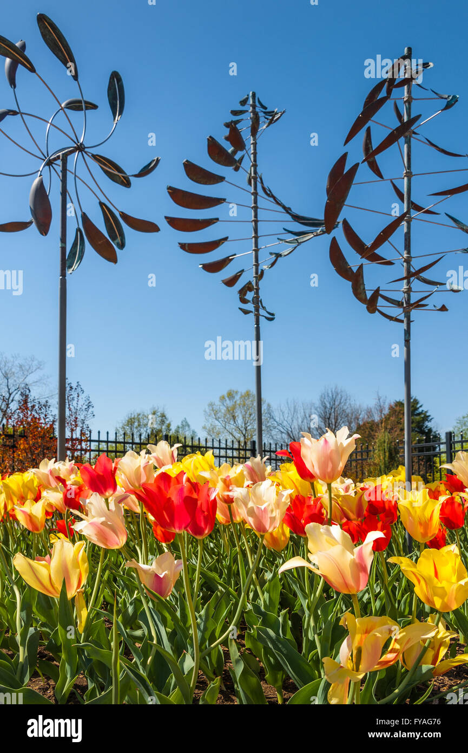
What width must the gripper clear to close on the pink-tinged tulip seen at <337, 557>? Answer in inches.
Somewhere near 3.2 in.
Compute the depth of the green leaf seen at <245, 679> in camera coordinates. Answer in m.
Its depth is about 1.065 m.
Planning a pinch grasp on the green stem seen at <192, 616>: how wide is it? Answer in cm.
I'd say 0.6 cm.
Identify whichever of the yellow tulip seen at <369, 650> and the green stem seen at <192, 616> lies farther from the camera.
The green stem is farther.
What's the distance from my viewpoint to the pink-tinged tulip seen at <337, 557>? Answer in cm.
Approximately 85.4 cm.
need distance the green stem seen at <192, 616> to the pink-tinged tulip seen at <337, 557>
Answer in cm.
23.3 cm
